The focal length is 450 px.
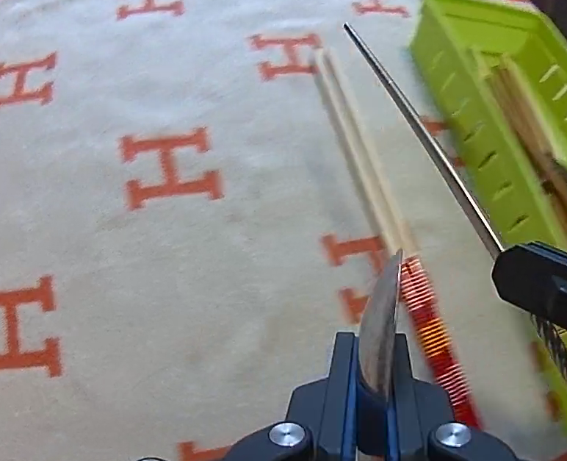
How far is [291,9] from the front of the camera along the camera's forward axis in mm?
296

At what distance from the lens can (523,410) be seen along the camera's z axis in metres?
0.182

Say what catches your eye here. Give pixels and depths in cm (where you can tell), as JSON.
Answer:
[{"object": "chopstick", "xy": [427, 141]}, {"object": "metal spoon", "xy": [382, 327]}, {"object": "green tray", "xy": [457, 84], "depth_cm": 24.2}]

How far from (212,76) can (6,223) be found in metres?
0.140

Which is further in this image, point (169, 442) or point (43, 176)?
point (43, 176)

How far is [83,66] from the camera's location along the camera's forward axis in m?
0.243

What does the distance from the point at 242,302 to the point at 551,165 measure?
0.187 metres

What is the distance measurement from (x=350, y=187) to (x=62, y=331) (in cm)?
15.6

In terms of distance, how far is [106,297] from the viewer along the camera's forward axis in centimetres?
18.5

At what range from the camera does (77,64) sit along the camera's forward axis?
243 millimetres

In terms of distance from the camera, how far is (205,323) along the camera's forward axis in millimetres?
186

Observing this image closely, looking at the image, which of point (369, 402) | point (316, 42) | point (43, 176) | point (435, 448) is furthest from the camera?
point (316, 42)

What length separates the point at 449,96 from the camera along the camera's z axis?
0.834ft

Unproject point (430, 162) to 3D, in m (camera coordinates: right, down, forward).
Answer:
(0.083, -0.039, 0.246)

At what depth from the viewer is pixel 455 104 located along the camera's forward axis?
0.249m

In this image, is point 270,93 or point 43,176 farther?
point 270,93

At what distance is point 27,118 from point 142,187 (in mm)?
89

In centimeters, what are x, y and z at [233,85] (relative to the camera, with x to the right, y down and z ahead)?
(-3.1, -8.2, 25.1)
